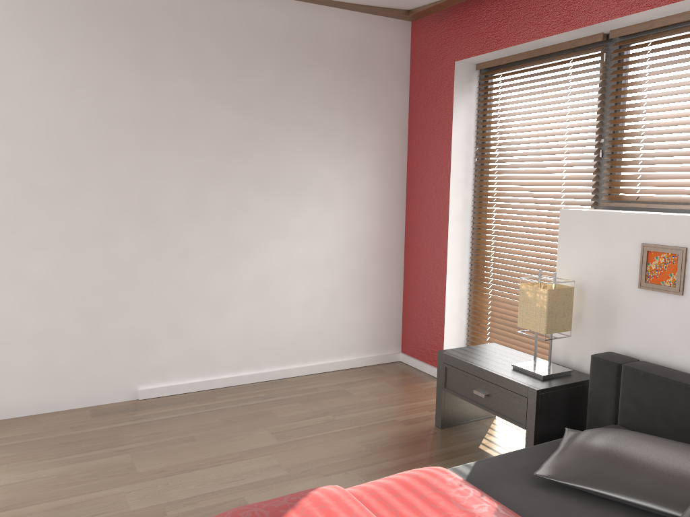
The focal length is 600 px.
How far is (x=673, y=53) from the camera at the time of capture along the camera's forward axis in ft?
9.07

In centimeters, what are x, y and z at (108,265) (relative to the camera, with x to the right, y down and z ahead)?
(-136, 4, 342)

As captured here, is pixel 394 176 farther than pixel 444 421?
Yes

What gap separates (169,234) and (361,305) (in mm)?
1450

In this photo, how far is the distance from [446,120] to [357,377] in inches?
71.8

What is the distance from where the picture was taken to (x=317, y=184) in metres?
4.00

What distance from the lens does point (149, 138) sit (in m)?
3.45

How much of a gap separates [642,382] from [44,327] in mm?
2999

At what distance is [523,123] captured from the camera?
359 centimetres

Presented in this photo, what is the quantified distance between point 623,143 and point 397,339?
2.14 metres

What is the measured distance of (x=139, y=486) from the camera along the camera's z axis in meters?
2.56

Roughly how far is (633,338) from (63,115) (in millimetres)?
3081

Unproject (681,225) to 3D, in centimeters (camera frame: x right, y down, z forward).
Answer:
(139, -14, 247)

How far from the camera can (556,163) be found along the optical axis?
133 inches

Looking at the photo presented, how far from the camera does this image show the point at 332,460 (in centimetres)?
284

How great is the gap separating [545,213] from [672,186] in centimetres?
78

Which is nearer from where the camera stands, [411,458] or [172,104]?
[411,458]

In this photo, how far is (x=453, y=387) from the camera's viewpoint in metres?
3.13

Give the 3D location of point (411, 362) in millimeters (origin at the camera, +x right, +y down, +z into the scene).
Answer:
(484, 758, 4353)

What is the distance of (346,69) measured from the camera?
4010 millimetres

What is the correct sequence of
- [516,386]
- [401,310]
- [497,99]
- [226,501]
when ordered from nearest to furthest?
[226,501] → [516,386] → [497,99] → [401,310]

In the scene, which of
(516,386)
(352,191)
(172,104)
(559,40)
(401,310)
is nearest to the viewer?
(516,386)

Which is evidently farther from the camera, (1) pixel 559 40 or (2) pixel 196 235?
(2) pixel 196 235
